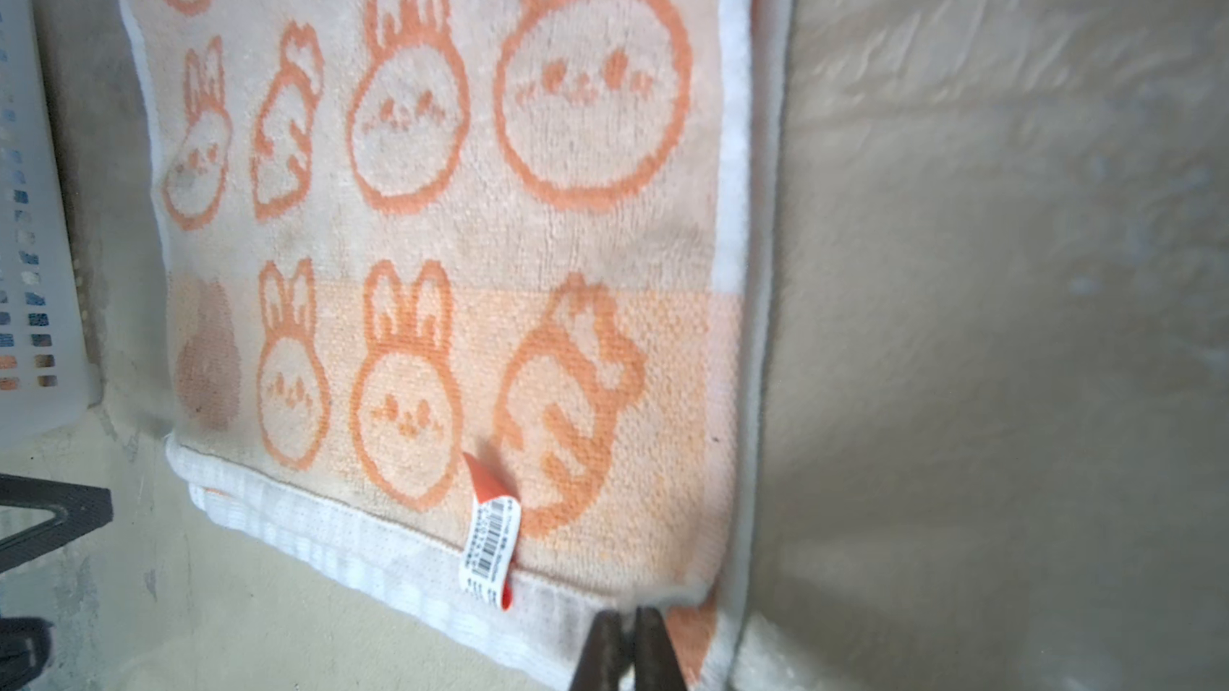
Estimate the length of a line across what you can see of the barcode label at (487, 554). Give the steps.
Physical size ≈ 2.9 cm
Edges: (479, 598), (499, 495)
Size in pixels = √((499 - 479)² + (598 - 495)²) = 105 px
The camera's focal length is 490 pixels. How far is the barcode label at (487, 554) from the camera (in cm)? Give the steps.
Distance = focal length · physical size / size in pixels = 490 · 2.9 / 105 = 13.5 cm
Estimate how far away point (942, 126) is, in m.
0.08
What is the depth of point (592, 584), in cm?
12.0
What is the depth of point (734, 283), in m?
0.10
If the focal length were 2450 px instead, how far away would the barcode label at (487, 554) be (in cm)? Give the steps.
Distance = focal length · physical size / size in pixels = 2450 · 2.9 / 105 = 67.7 cm
